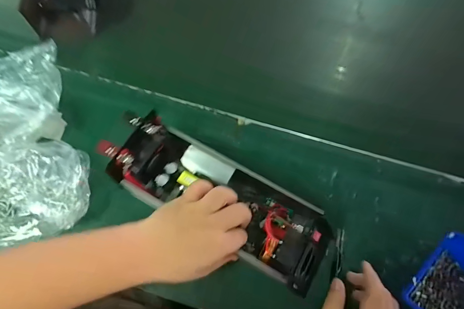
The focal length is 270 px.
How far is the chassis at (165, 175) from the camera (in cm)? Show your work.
Edges: (99, 140), (316, 271)
Actual span ≈ 33.1 cm
Span in the image = √((316 − 99)² + (271 − 140)²) = 253 px
Distance = focal length × actual span ÷ span in the image = 270 × 33.1 ÷ 253 = 35.3 cm
